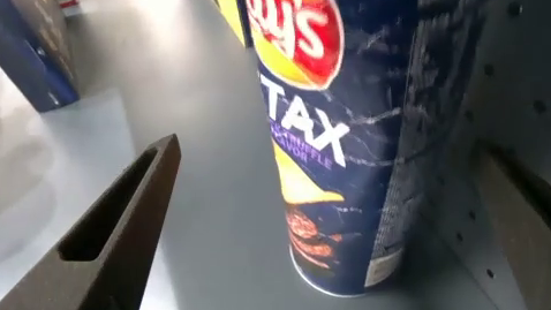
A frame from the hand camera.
[request] Camera-to-spot at (508, 142) range? (in centimeters)
[reply] 15.0
[request] Not the pixel distance, the real one: how far is the spot at (120, 163) from the spot at (4, 113)? (in centimeters)
[reply] 13.7
[request] What's the 3D distance the spot at (508, 142) to the spot at (131, 125)? (in centimeters)
[reply] 27.8
[request] Does the spot at (120, 163) appear closer to the camera than the spot at (459, 15) in this picture? Write 1 for yes and 0 for no.
[reply] 0
[request] Quick one: depth of the spot at (4, 113)? (in centimeters)
[reply] 34.9
[request] In terms of depth, which comes first from the camera: the spot at (295, 287) or the spot at (131, 125)?
[reply] spot at (295, 287)
[request] In this picture, how far from the camera is the spot at (334, 305)? (in centimeters)
[reply] 22.4
